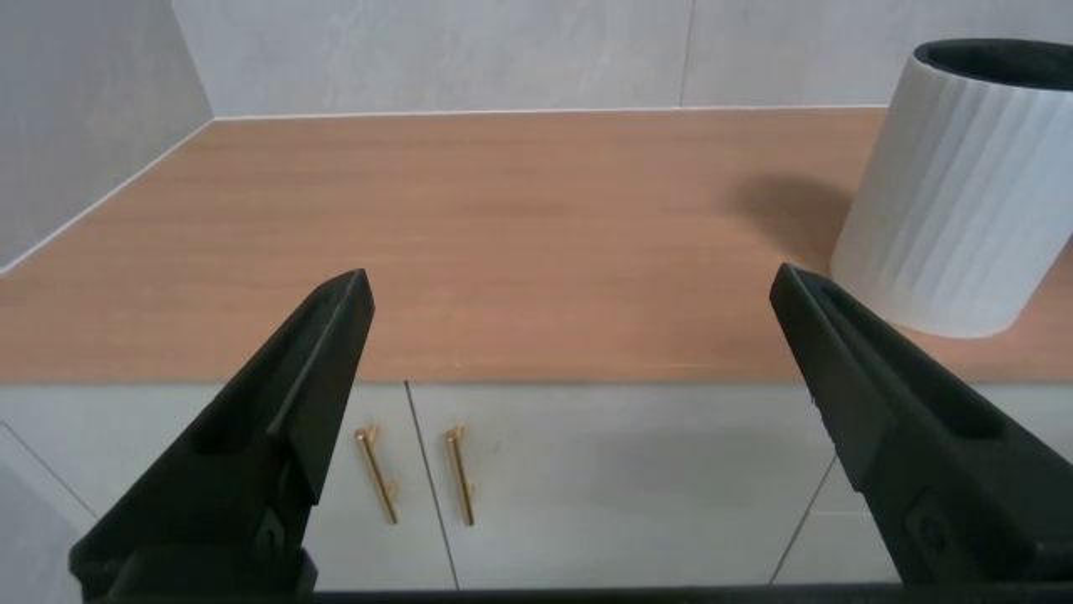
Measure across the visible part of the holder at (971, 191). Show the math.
Actual span ≈ 23.6 cm
Edges: (919, 331), (1029, 41)
Span in the image = √((1029 - 919)² + (331 - 41)²) = 310 px
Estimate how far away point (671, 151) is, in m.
0.767
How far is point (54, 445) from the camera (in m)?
0.534
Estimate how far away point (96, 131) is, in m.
0.658
